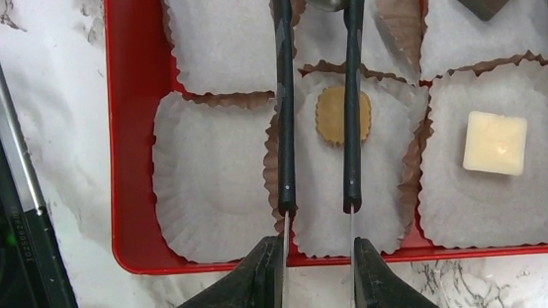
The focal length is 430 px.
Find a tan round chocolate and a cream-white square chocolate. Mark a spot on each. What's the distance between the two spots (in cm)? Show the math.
Tan round chocolate: at (330, 99), depth ≈ 20.3 cm
Cream-white square chocolate: at (497, 134), depth ≈ 19.7 cm
Difference across the image ≈ 7.8 cm
Depth difference = 20.3 − 19.7 = 0.6 cm
Straight-line distance = √(difference across the image² + depth difference²) = √(7.8² + 0.6²) = 7.8 cm
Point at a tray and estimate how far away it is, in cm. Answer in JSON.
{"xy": [141, 64], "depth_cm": 19.5}
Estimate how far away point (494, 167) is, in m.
0.196
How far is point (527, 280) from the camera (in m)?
0.212
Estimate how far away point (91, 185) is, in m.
0.232
